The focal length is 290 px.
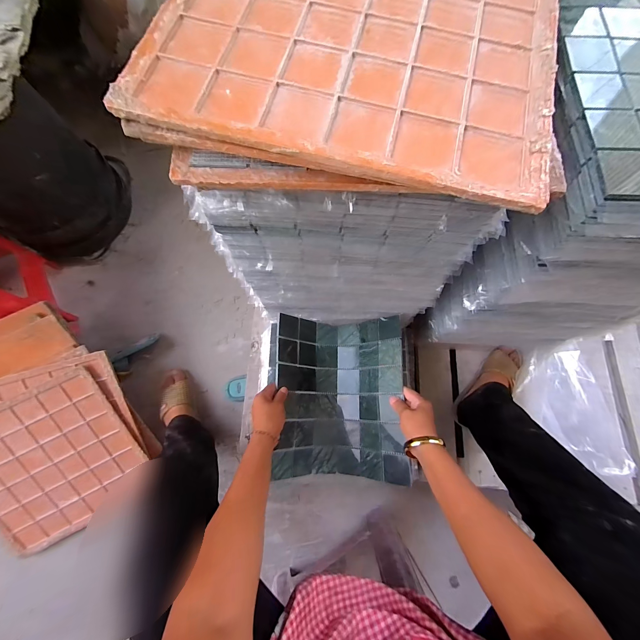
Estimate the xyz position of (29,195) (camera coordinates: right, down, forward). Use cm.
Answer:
(-67.4, -28.9, 66.4)

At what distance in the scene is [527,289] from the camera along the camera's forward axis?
1.245 ft

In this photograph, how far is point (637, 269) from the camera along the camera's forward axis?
34.2cm

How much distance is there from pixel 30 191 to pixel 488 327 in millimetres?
1037

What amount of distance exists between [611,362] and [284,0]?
1.04m

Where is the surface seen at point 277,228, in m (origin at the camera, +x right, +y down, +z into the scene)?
(-0.050, -0.108, 0.338)

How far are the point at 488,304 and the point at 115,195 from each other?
3.311 ft

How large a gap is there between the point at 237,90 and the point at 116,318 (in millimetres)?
849

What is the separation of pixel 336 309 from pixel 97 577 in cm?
83.2

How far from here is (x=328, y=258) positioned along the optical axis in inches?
15.69

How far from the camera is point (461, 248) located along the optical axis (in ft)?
1.12

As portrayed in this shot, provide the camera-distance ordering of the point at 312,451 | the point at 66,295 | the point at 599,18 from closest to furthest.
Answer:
1. the point at 599,18
2. the point at 312,451
3. the point at 66,295

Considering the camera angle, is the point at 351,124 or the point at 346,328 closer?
the point at 351,124

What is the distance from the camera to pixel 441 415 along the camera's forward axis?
69.2 centimetres

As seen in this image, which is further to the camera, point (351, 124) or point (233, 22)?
point (233, 22)

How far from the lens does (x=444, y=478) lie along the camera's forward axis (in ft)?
1.29

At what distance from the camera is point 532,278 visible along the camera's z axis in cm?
35.9

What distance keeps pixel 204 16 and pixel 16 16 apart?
522 mm

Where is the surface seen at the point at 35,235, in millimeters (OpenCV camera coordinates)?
(-742, -221, 745)

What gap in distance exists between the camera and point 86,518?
26.91 inches

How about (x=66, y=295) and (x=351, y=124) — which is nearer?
(x=351, y=124)

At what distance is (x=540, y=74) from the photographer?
23.4 centimetres

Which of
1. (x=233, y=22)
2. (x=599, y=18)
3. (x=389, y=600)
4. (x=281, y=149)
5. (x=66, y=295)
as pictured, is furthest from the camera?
(x=66, y=295)
